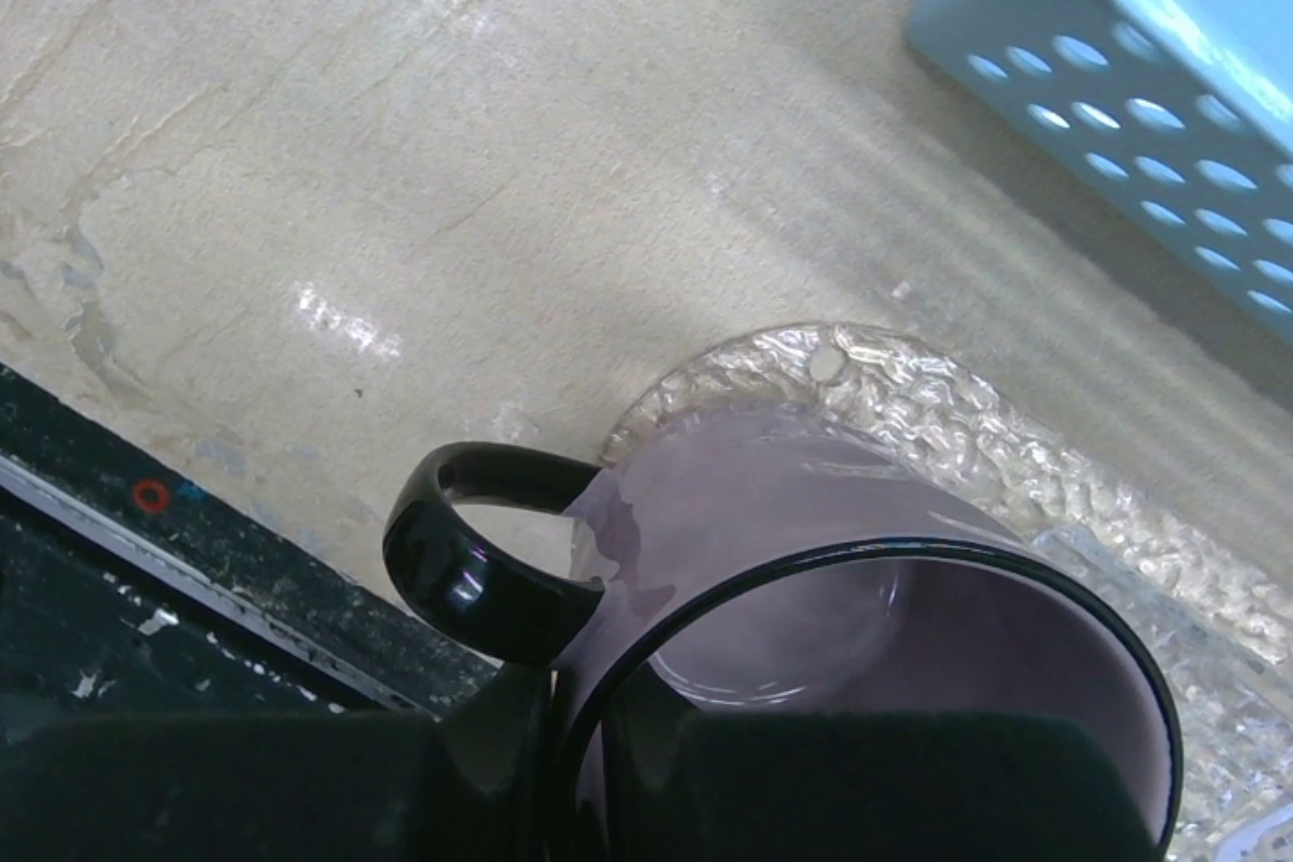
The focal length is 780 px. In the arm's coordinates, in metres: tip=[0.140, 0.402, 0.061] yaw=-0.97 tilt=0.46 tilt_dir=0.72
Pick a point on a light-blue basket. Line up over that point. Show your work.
Light-blue basket: pixel (1173, 94)
Where the gripper would land: (592, 528)
Gap right in the picture ≈ 0.076 m
Gap up in the picture ≈ 0.090 m
Picture right, in the arm's axes = (cos(yaw), sin(yaw)) = (cos(-0.97), sin(-0.97)) = (0.565, -0.825)
Picture up, in the arm's axes = (-sin(yaw), cos(yaw)) = (0.825, 0.565)
Move = gap right * picture right + gap up * picture up = 0.076 * (0.565, -0.825) + 0.090 * (0.825, 0.565) = (0.117, -0.012) m
New position = tip + move = (0.140, 0.402) + (0.117, -0.012) = (0.257, 0.390) m
Length of the move = sqrt(0.117^2 + (-0.012)^2) = 0.118 m
Lined up before moving (within 0.02 m)? 0.118 >= 0.02, so no
